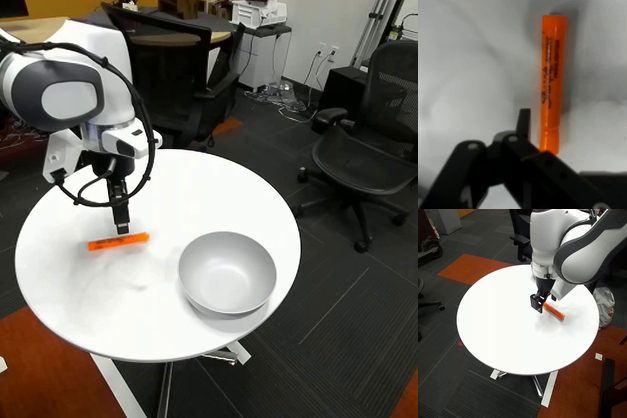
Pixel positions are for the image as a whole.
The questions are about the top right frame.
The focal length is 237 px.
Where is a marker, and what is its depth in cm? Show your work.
Position in the image: (553, 73)
Edge pixels: (541, 84), (562, 85)
Span in the image = √((562 − 541)² + (85 − 84)²) = 21 px
Physical span ≈ 1.7 cm
Depth = focal length × physical span / span in the image = 237 × 1.7 / 21 = 19.2 cm
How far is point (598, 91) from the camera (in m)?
0.20
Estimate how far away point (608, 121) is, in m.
0.21
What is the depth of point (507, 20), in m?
0.19
